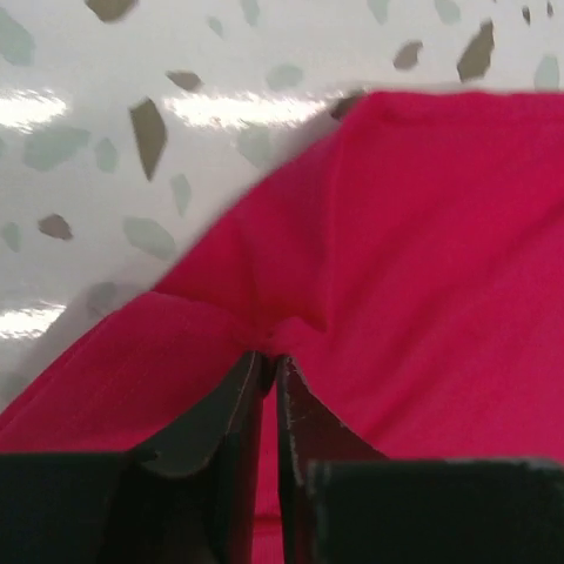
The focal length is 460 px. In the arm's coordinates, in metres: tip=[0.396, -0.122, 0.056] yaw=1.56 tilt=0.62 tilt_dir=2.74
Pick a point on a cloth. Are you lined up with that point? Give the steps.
Cloth: pixel (452, 261)
Going straight down, the gripper lands at: (247, 322)
Offset right in the picture: about 0.096 m
Offset up in the picture: about 0.019 m
Picture right, in the arm's axes = (cos(yaw), sin(yaw)) = (cos(1.56), sin(1.56)) = (0.011, 1.000)
Picture up, in the arm's axes = (-sin(yaw), cos(yaw)) = (-1.000, 0.011)
Move = offset right * picture right + offset up * picture up = 0.096 * (0.011, 1.000) + 0.019 * (-1.000, 0.011) = (-0.018, 0.096) m
Goal = tip + move = (0.396, -0.122) + (-0.018, 0.096) = (0.378, -0.026) m
Length of the move = sqrt((-0.018)^2 + 0.096^2) = 0.098 m
Lined up (within 0.02 m)? 0.098 >= 0.02, so no
